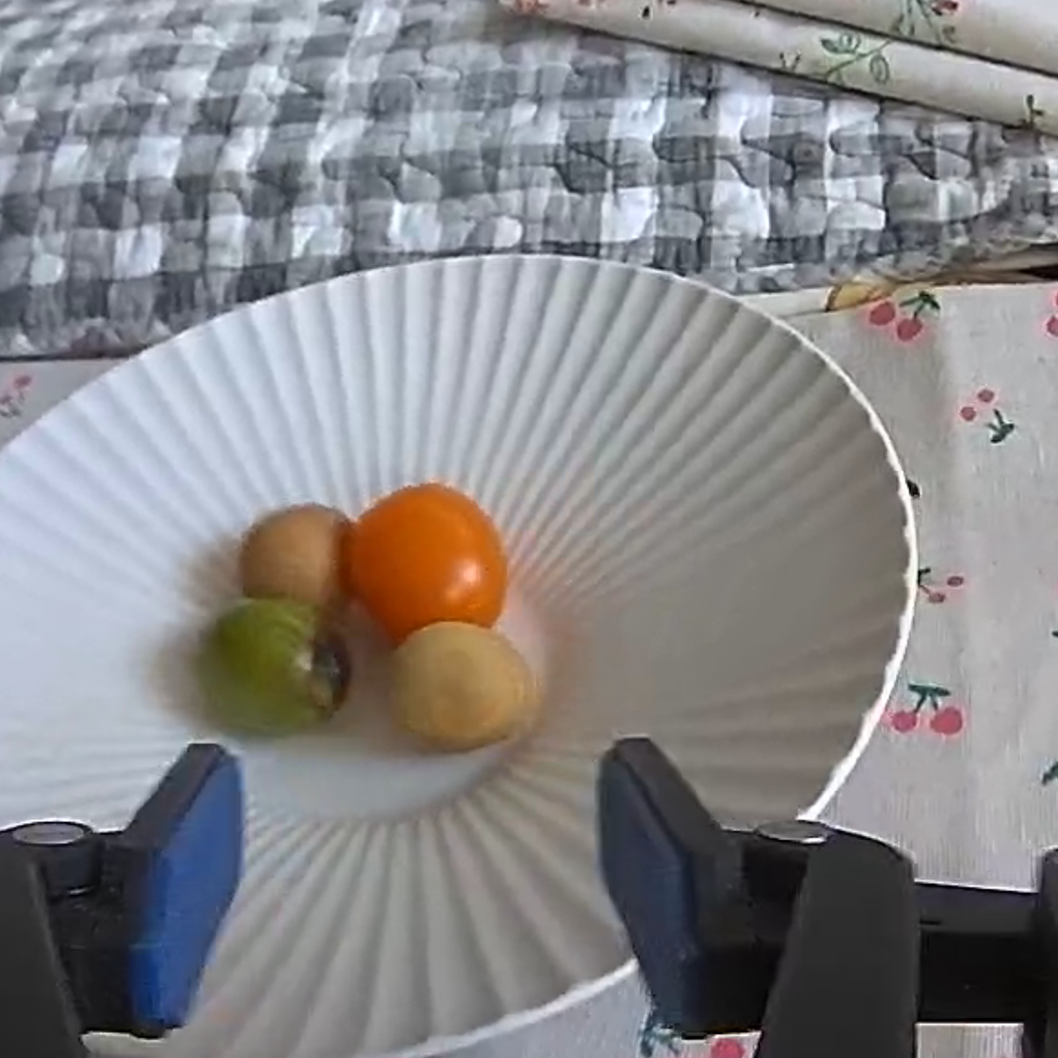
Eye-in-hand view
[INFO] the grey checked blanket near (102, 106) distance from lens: 44.3 cm.
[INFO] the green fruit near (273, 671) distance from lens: 26.3 cm.
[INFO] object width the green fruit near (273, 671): 3.0 cm.
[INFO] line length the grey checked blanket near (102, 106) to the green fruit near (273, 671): 25.4 cm.
